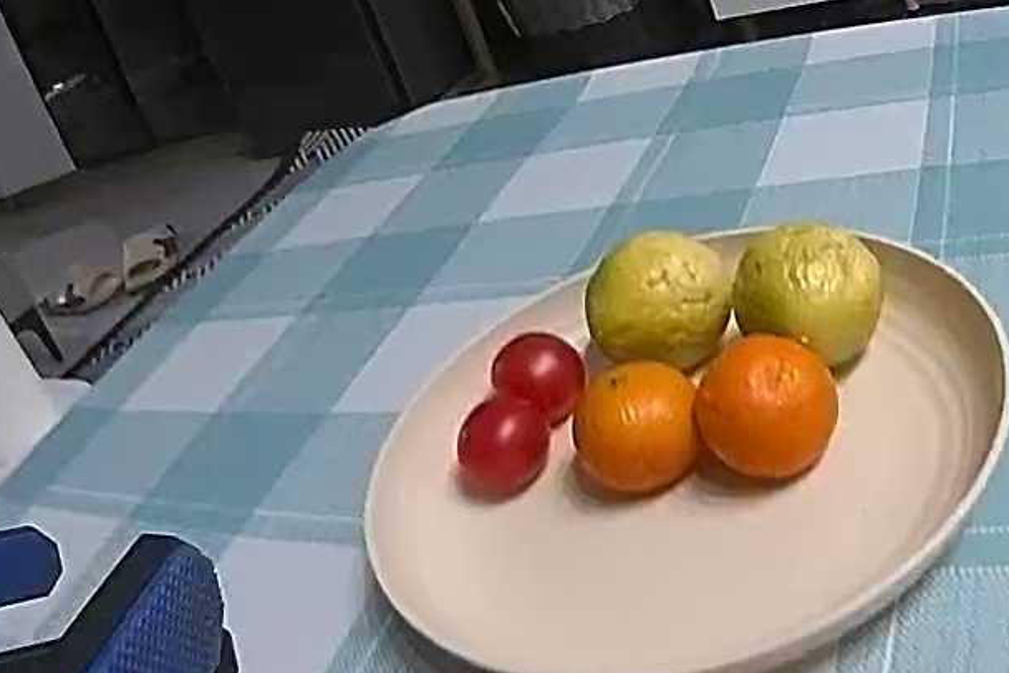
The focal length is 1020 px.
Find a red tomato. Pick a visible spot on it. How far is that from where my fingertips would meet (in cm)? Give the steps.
Where the fingertips would meet: at (646, 553), depth: about 12.9 cm
Red tomato: at (502, 453), depth: about 31.0 cm
Forward = object depth - fingertip depth = 31.0 - 12.9 = 18.1 cm
Right of the fingertips: about -4.3 cm
Down from the fingertips: about 1.9 cm
Distance = sqrt(forward^2 + right^2 + down^2) = sqrt(18.1^2 + (-4.3)^2 + 1.9^2) = 18.7 cm
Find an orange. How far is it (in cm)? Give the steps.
Location: (769, 400)
Edge pixels: (704, 375), (831, 439)
Span in pixels = sqrt((831 - 704)^2 + (439 - 375)^2) = 142 px
Real span: about 4.0 cm
Distance = focal length * real span / span in pixels = 1020 * 4.0 / 142 = 28.7 cm
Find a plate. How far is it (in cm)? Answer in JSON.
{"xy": [714, 579], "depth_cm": 26.5}
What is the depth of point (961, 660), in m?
0.221
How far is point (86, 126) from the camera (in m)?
2.652
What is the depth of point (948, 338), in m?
0.307
